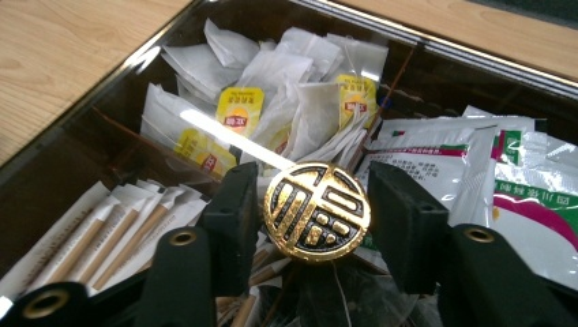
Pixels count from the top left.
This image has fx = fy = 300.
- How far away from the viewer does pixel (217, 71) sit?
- 17.1cm.
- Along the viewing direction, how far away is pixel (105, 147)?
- 15.7cm.
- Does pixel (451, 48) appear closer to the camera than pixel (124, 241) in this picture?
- No.
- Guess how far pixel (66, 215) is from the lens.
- 12.8cm.
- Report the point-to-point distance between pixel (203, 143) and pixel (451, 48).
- 14.0cm.
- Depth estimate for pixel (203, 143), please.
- 15.0cm.
